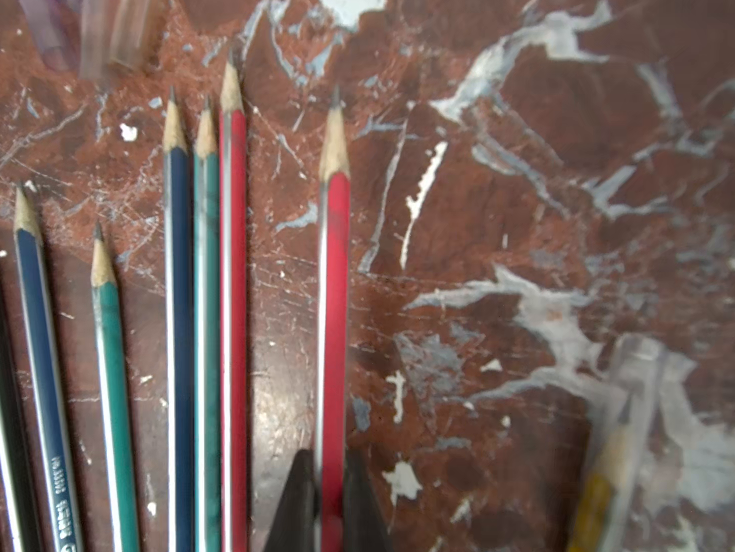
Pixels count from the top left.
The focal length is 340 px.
The range from the camera to the surface at (664, 236) is 8.8 centimetres.
The distance separating the surface at (272, 323) and the surface at (705, 546) is roughly 11.7 centimetres.
The surface at (272, 323) appears at a camera distance of 9.8 centimetres.
A straight line from the surface at (664, 236) to the surface at (562, 352) would be 3.3 centimetres long.
The scene depth at the surface at (617, 381) is 9.1 centimetres.
The scene depth at the surface at (562, 352) is 9.2 centimetres.
